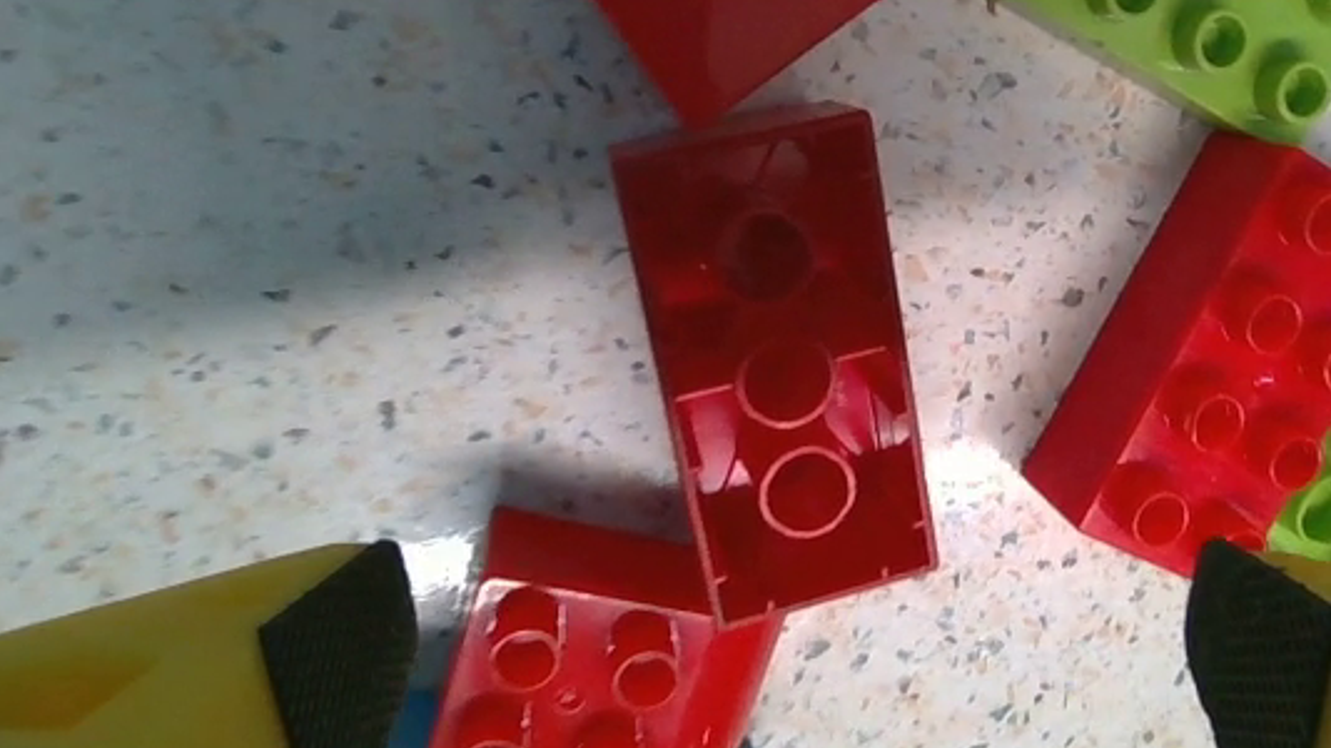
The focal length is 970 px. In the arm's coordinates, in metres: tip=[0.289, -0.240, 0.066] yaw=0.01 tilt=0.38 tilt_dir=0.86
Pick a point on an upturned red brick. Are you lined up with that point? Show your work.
Upturned red brick: at (776, 367)
Spot straight below the gripper: (735, 457)
Offset right in the picture ~ 0.005 m
Offset up in the picture ~ 0.012 m
Picture right, in the arm's axes = (cos(yaw), sin(yaw)) = (cos(0.01), sin(0.01)) = (1.000, 0.010)
Picture up, in the arm's axes = (-sin(yaw), cos(yaw)) = (-0.010, 1.000)
Move = offset right * picture right + offset up * picture up = 0.005 * (1.000, 0.010) + 0.012 * (-0.010, 1.000) = (0.005, 0.012) m
Target = tip + move = (0.289, -0.240) + (0.005, 0.012) = (0.294, -0.228) m
Length of the move = sqrt(0.005**2 + 0.012**2) = 0.013 m
Lined up (within 0.02 m)? 0.013 < 0.02, so yes
